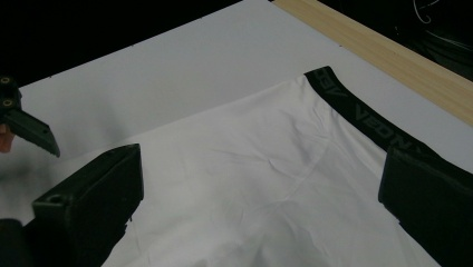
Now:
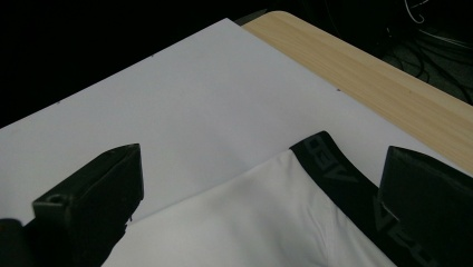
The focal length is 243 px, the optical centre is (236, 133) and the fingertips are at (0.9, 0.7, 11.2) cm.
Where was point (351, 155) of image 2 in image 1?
[345, 83]
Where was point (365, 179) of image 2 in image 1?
[353, 96]
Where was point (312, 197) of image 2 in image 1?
[317, 103]
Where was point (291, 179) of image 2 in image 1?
[303, 93]
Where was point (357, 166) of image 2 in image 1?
[348, 89]
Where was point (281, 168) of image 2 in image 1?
[297, 85]
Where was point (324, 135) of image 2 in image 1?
[327, 68]
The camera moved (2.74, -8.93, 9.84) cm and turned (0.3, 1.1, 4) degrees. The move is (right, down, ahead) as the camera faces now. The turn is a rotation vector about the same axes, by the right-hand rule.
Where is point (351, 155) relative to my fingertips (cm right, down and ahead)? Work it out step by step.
Same point in image 1: (345, 83)
Lens distortion: small
Corrected for the turn = (345, 83) rotated by (-0.3, -1.1, -4) degrees = (336, 77)
Shift in y = 77 - 155 = -78 px
Pixels from centre = 77 - 133 = -56 px
Depth = (focal length × move down - pixels from centre × move ahead) / shift = (243 × (-8.93) - (-56) × 9.84) / (-78) = (-2169.99 - (-551.04)) / (-78) = -1618.95 / (-78) = 20.8 cm
Right of the camera ≈ 10.0 cm
Down from the camera ≈ 1.9 cm
Offset = (right, down, depth) - fingertips = (10.0, 1.9, 20.8) - (0.9, 0.7, 11.2) = (9.1, 1.2, 9.6) cm
Would the fingertips close on that exact spot? no
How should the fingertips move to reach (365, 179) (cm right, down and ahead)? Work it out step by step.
Same point in image 1: (353, 96)
Lens distortion: small
Corrected for the turn = (353, 96) rotated by (-0.3, -1.1, -4) degrees = (344, 90)
Shift in y = 90 - 179 = -89 px
Pixels from centre = 90 - 133 = -43 px
Depth = (focal length × move down - pixels from centre × move ahead) / shift = (243 × (-8.93) - (-43) × 9.84) / (-89) = (-2169.99 - (-423.12)) / (-89) = -1746.87 / (-89) = 19.6 cm
Right of the camera = (x - centre x) × depth / focal length = (365 - 236) × 19.6 / 243 = 10.4 cm
Down from the camera = (y - centre y) × depth / focal length = (179 - 133) × 19.6 / 243 = 3.7 cm
Offset = (right, down, depth) - fingertips = (10.4, 3.7, 19.6) - (0.9, 0.7, 11.2) = (9.5, 3.0, 8.4) cm
Would the fingertips close on that exact spot? no
